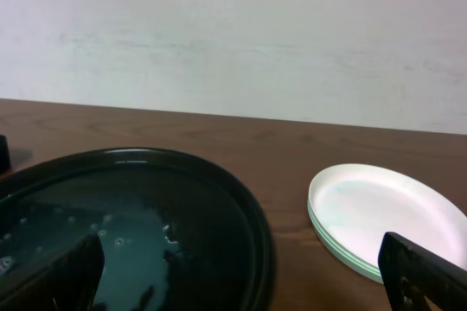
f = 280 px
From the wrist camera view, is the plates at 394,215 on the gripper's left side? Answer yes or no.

No.

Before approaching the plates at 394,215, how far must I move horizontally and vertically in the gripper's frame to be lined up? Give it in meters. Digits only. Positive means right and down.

[0.202, 0.149]

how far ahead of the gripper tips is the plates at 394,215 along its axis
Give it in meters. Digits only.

0.222

